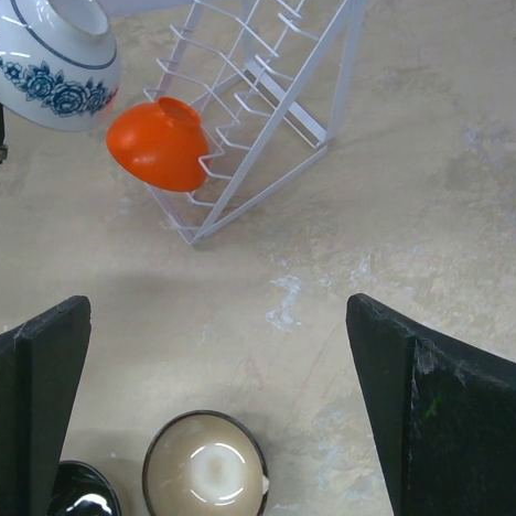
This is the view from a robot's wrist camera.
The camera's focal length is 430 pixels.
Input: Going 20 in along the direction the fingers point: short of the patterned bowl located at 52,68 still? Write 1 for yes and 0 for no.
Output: 0
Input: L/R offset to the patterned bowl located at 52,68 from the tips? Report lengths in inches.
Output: Left: 4.2 in.
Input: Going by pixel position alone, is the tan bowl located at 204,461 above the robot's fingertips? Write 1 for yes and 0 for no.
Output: 0.
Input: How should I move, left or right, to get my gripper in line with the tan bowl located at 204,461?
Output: Left.
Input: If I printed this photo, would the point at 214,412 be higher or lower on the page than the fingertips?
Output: Lower.
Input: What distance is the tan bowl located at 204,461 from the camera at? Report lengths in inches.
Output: 16.5 in.
